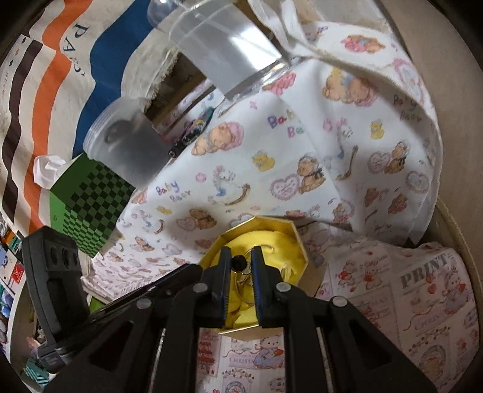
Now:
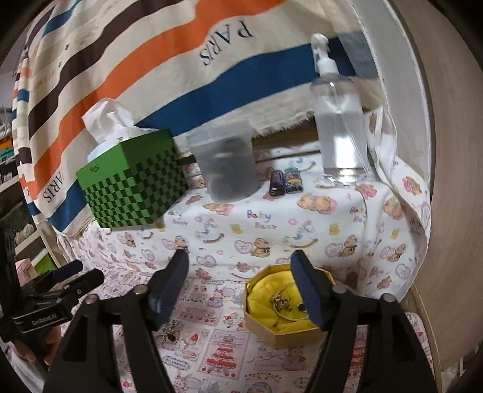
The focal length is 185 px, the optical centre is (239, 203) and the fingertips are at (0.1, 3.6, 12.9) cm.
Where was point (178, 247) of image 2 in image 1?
[143, 247]
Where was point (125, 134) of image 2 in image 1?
[56, 177]
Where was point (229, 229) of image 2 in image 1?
[160, 213]
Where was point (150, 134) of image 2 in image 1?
[75, 162]
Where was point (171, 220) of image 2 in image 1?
[122, 227]
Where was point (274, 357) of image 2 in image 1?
[245, 351]
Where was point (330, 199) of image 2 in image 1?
[226, 124]
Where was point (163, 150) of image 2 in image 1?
[93, 167]
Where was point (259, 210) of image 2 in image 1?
[164, 182]
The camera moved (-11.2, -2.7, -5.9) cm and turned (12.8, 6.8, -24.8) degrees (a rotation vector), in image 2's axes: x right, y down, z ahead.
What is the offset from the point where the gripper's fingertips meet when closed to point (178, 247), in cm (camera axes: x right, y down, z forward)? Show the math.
Same point in image 1: (143, 247)
Lens distortion: too large to triangulate
Estimated depth: about 29.2 cm
Right of the camera: about -10.3 cm
Down from the camera: about 7.4 cm
From the fingertips = (right, down, depth) - fingertips = (-10.3, 7.4, 29.2) - (0.1, 3.6, 12.9) = (-10.4, 3.8, 16.3) cm
Would the fingertips close on that exact spot? no
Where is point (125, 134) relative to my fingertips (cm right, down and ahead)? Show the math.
Same point in image 1: (56, 177)
Lens distortion: too large to triangulate
Estimated depth: about 23.5 cm
Right of the camera: about -18.0 cm
Down from the camera: about -10.8 cm
From the fingertips = (right, down, depth) - fingertips = (-18.0, -10.8, 23.5) - (0.1, 3.6, 12.9) = (-18.1, -14.4, 10.6) cm
Would the fingertips close on that exact spot? no
